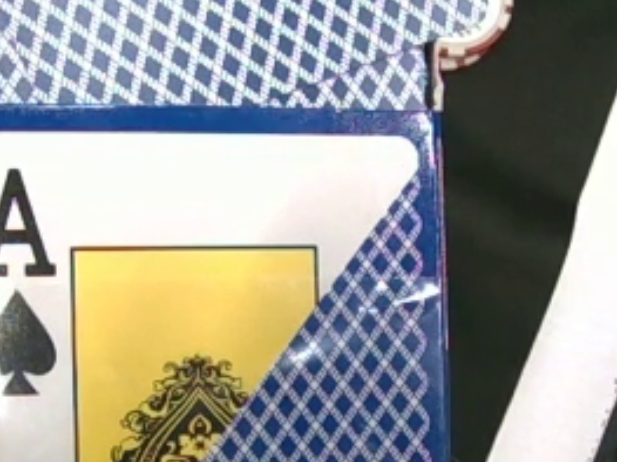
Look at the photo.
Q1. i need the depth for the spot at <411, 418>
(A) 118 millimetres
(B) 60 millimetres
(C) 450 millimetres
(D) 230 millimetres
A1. (A) 118 millimetres

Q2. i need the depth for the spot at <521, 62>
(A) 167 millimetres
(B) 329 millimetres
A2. (B) 329 millimetres

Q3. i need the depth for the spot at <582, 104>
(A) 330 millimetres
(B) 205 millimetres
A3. (A) 330 millimetres

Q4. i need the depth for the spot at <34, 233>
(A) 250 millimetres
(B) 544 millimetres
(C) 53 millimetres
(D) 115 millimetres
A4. (D) 115 millimetres

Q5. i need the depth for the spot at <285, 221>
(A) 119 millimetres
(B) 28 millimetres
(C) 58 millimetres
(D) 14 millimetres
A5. (A) 119 millimetres

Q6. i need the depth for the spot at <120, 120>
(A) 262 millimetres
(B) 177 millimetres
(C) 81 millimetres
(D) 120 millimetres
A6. (D) 120 millimetres

